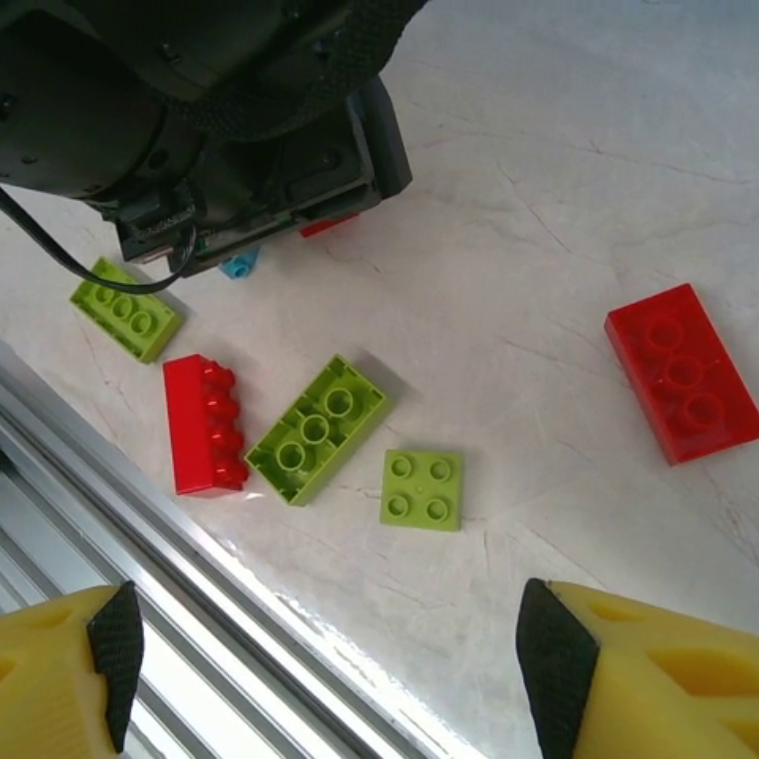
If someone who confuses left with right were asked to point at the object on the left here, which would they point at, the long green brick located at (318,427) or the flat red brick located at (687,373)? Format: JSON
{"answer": "the flat red brick"}
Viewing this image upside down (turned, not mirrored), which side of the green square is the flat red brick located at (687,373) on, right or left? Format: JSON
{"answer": "left"}
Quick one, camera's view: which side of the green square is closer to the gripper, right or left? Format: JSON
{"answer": "left"}
